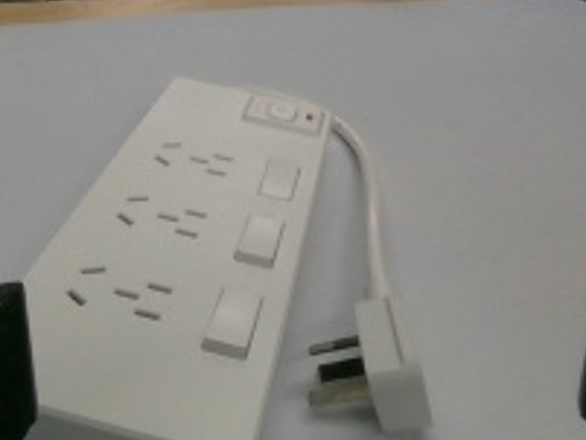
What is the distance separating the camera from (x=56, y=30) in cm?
41.4

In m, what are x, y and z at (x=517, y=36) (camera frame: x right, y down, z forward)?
(0.187, -0.153, 0.564)

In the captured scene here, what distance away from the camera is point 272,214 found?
249mm

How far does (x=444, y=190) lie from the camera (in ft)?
1.108

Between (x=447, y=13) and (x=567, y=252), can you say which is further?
(x=447, y=13)

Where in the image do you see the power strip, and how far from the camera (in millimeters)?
[185, 272], 213 millimeters

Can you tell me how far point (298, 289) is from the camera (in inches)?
10.03

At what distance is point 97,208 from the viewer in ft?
0.761

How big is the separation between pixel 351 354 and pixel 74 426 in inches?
4.12

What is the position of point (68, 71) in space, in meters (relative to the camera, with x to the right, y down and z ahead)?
(-0.133, -0.088, 0.372)

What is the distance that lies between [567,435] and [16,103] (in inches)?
11.84

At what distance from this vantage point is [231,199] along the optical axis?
0.252 metres

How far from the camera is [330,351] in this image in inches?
8.28

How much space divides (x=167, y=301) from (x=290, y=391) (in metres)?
0.052

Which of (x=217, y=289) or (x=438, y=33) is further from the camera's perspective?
(x=438, y=33)

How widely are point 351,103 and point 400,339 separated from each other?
23.5 cm

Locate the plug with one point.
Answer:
[380, 371]

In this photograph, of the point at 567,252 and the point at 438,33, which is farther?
the point at 438,33

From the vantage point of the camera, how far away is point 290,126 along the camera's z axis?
12.08 inches
